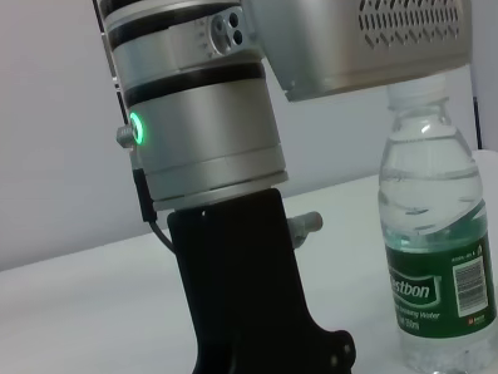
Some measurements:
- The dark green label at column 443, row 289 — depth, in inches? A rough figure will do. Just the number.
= 17
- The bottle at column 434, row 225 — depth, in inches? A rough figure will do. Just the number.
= 16
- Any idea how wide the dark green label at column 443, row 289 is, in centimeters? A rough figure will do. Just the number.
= 6
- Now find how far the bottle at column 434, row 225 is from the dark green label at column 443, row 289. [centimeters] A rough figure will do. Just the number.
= 4
